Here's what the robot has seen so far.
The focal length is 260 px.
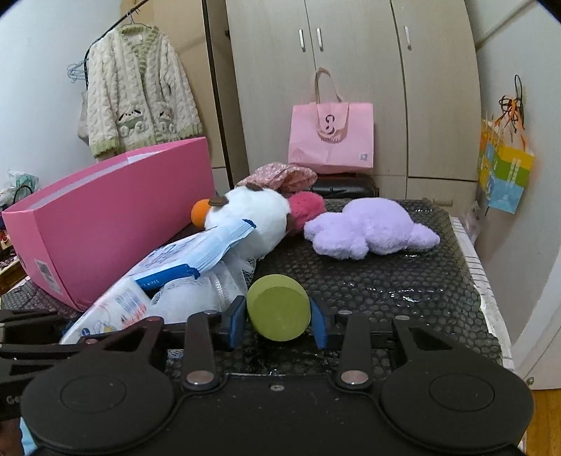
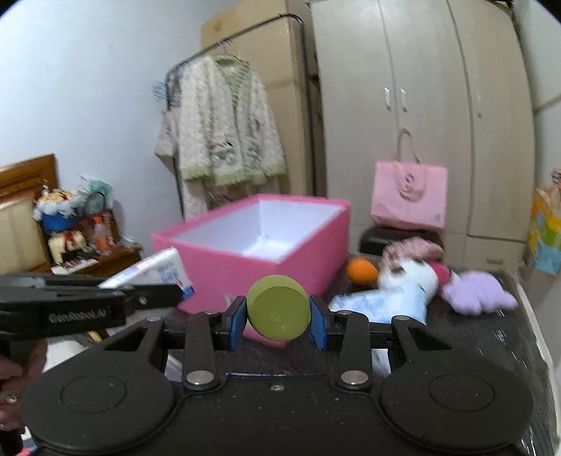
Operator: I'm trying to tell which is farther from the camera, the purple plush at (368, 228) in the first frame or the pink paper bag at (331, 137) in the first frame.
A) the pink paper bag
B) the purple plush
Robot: A
